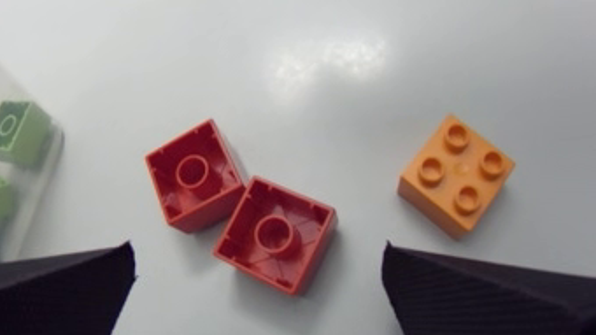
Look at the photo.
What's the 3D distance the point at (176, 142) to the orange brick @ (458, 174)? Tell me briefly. Roughly 11 cm in a straight line.
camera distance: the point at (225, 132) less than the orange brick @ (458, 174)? No
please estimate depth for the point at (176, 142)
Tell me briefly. 15 cm or so.
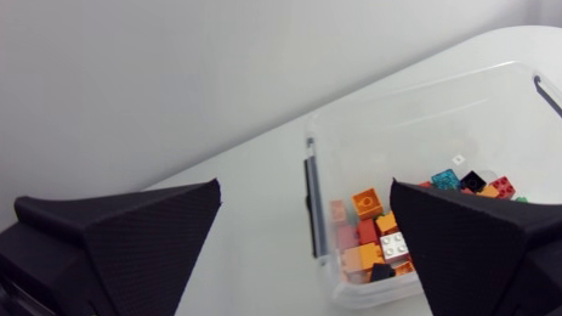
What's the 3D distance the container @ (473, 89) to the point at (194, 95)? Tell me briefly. Roughly 45 cm in a straight line.
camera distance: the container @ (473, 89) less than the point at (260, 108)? Yes
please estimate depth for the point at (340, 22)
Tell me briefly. 46 cm or so.
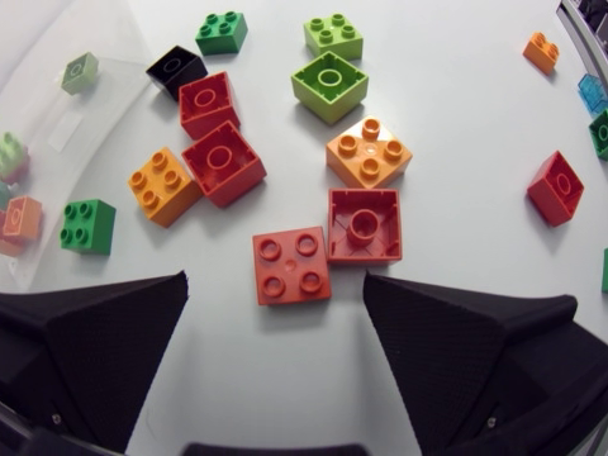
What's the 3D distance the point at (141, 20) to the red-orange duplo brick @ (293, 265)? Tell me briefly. Roughly 31 cm in a straight line.
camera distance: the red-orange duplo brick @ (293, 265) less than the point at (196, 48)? Yes
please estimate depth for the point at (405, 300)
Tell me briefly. 8 cm or so.
